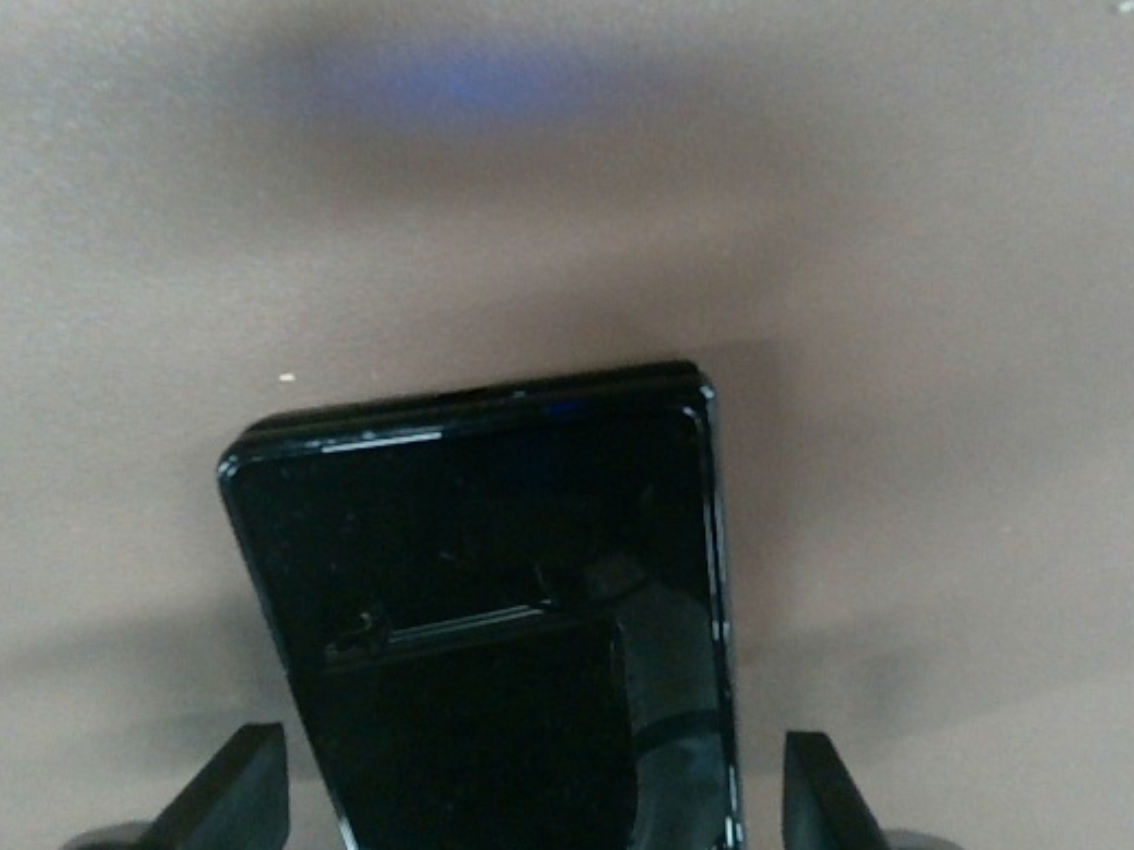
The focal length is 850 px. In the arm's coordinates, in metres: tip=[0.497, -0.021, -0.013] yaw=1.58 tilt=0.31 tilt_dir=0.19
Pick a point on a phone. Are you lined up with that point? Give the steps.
Phone: pixel (490, 564)
Where the gripper would land: (544, 750)
Gap right in the picture ~ -0.007 m
Gap up in the picture ~ 0.052 m
Picture right, in the arm's axes = (cos(yaw), sin(yaw)) = (cos(1.58), sin(1.58)) = (-0.009, 1.000)
Picture up, in the arm's axes = (-sin(yaw), cos(yaw)) = (-1.000, -0.009)
Move = gap right * picture right + gap up * picture up = -0.007 * (-0.009, 1.000) + 0.052 * (-1.000, -0.009) = (-0.052, -0.007) m
Target = tip + move = (0.497, -0.021) + (-0.052, -0.007) = (0.445, -0.028) m
Distance to move = sqrt((-0.052)**2 + (-0.007)**2) = 0.052 m
Lined up (within 0.02 m)? 0.052 >= 0.02, so no
